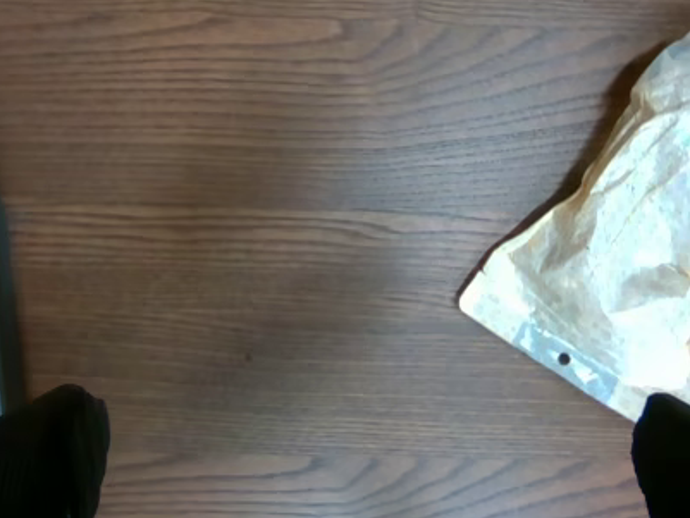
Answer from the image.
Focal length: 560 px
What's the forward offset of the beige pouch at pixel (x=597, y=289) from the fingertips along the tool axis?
roughly 8.2 in

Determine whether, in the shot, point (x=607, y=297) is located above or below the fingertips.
above

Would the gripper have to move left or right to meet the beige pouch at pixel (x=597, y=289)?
right

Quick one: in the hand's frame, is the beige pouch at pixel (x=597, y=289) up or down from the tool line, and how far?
down: 4.4 in

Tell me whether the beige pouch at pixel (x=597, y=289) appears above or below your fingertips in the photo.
above

